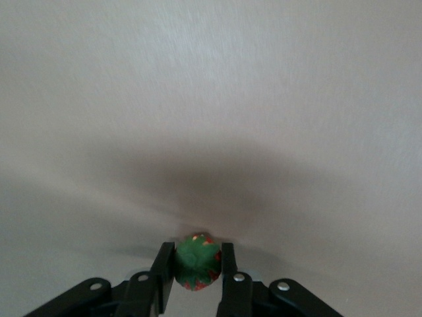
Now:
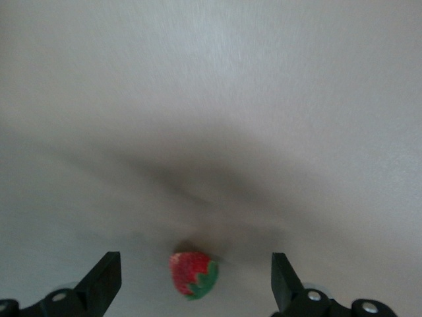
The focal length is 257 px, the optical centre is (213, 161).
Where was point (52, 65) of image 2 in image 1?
out of view
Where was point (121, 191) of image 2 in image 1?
[86, 188]
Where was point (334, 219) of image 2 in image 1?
[333, 186]
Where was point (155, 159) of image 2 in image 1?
[117, 145]
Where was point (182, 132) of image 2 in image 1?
[141, 110]
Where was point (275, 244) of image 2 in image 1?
[270, 225]
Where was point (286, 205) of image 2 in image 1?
[274, 178]
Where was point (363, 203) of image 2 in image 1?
[364, 163]
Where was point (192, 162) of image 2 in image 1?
[158, 142]
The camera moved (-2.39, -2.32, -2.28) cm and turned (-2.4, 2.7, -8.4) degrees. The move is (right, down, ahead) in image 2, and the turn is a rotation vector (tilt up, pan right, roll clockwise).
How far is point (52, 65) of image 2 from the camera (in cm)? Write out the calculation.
Same point in image 1: out of view, so can't triangulate
Depth ≈ 15.7 cm
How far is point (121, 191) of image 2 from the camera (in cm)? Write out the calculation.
Same point in image 1: (86, 188)
Lens distortion: small
Without the rotation = (86, 188) rotated by (2.4, -2.7, 8.4) degrees = (69, 158)
Parallax in x = 69 − 121 = -52 px
Pixels from centre = 69 − 213 = -144 px
Depth = (focal length × move right − pixels from centre × move ahead) / parallax = (257 × (-2.39) − (-144) × (-2.28)) / (-52) = (-614.23 − 328.32) / (-52) = -942.55 / (-52) = 18.1 cm
